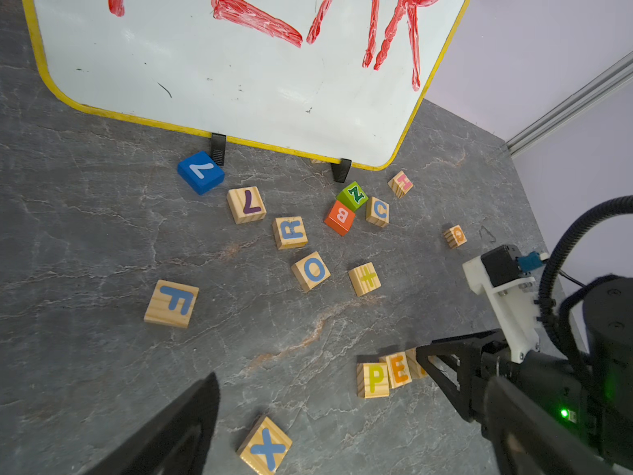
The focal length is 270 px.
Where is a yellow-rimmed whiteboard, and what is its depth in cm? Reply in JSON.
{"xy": [246, 84], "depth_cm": 26.6}
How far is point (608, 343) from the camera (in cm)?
14.5
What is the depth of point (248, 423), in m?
0.227
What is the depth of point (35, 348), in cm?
18.2
